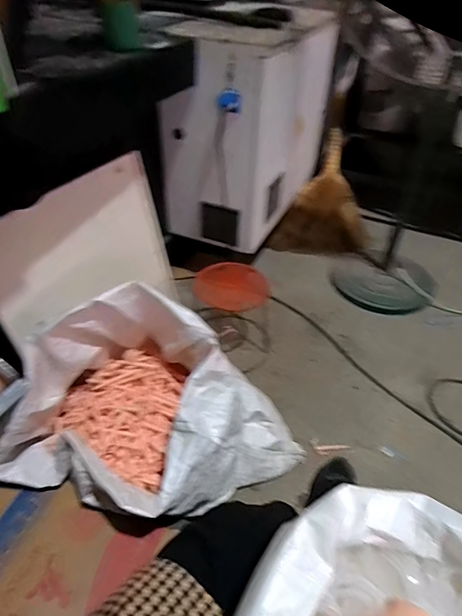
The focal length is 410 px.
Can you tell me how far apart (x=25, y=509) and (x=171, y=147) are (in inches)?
43.26

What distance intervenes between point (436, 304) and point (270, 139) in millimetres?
869

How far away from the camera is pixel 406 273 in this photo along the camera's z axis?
158.9 cm

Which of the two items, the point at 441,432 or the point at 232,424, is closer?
the point at 232,424

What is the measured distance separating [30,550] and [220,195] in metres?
1.036

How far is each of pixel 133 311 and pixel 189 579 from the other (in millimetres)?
506

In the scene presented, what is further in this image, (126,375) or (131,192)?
(131,192)

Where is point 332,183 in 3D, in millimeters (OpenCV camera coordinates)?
(434, -530, 1758)

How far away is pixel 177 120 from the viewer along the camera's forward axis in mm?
1271

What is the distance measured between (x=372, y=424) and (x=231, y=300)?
1.887 ft

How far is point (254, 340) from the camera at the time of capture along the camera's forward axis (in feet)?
4.571

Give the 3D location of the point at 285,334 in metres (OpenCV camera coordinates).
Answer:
(0.187, 0.091, 1.406)

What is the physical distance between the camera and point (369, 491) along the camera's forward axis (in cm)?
49.4

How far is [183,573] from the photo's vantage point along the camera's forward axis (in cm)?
49.7

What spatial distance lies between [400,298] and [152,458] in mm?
1154

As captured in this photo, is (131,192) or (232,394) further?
(131,192)

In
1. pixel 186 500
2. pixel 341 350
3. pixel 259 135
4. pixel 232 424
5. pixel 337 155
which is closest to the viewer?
pixel 186 500

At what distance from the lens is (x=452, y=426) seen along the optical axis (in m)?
1.183

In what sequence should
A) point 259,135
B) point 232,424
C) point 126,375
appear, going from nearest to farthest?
point 232,424
point 126,375
point 259,135

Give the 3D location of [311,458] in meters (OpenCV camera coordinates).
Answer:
(0.212, 0.398, 1.088)

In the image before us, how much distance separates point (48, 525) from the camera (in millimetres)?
821

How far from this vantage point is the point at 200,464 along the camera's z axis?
2.378 feet

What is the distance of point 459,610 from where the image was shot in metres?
0.464
